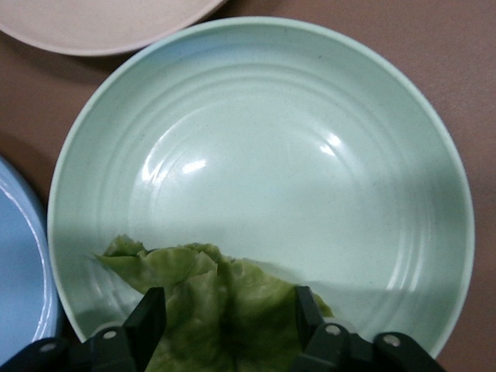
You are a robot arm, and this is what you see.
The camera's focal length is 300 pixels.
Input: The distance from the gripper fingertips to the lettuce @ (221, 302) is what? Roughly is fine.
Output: It's 0.02m.
